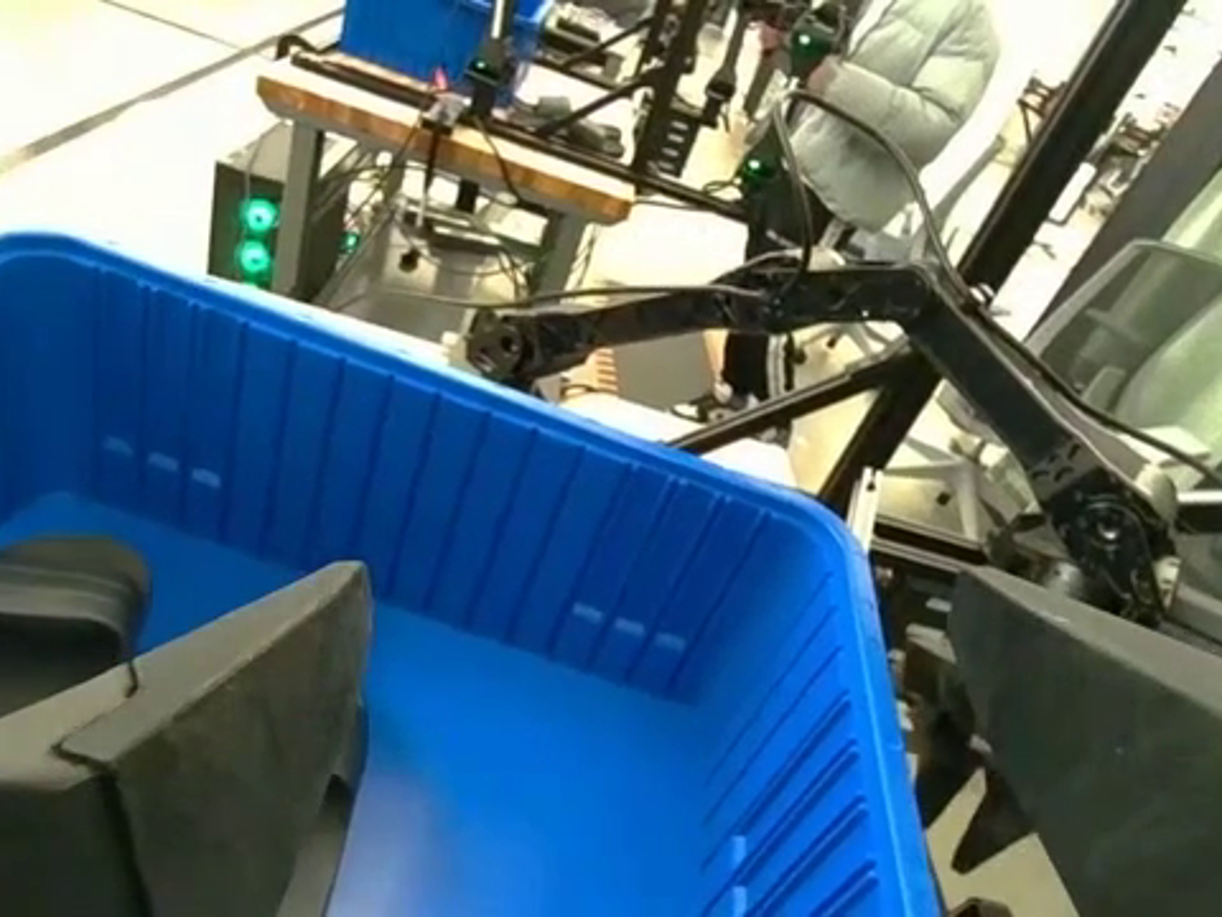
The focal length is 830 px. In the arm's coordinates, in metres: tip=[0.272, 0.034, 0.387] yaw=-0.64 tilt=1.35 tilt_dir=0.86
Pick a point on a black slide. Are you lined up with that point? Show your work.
Black slide: pixel (16, 632)
Spot straight below the gripper: below the image
Error right in the image: about -0.229 m
Error up in the image: about 0.221 m
Image right, in the arm's axes = (cos(yaw), sin(yaw)) = (cos(-0.64), sin(-0.64)) = (0.802, -0.597)
Image up, in the arm's axes = (-sin(yaw), cos(yaw)) = (0.597, 0.802)
Move = error right * image right + error up * image up = -0.229 * (0.802, -0.597) + 0.221 * (0.597, 0.802) = (-0.052, 0.314) m
New position = tip + move = (0.272, 0.034) + (-0.052, 0.314) = (0.220, 0.348) m
Length of the move = sqrt((-0.052)^2 + 0.314^2) = 0.318 m
Lined up (within 0.02 m)? 0.318 >= 0.02, so no
